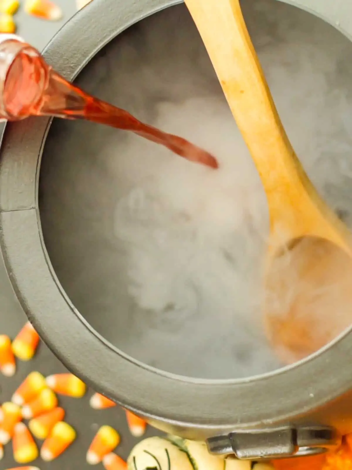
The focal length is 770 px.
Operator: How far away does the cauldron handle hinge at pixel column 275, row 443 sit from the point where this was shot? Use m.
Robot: 0.285 m from the camera.
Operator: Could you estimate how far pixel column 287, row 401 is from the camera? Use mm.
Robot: It's 278 mm away.
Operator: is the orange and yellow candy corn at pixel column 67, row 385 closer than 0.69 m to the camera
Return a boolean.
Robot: true
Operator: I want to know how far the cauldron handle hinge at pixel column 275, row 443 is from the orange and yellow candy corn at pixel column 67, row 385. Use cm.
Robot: Around 16.3 cm, point to point.
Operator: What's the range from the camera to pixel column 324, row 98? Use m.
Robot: Close to 0.344 m.
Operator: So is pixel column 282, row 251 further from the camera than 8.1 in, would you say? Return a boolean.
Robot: true
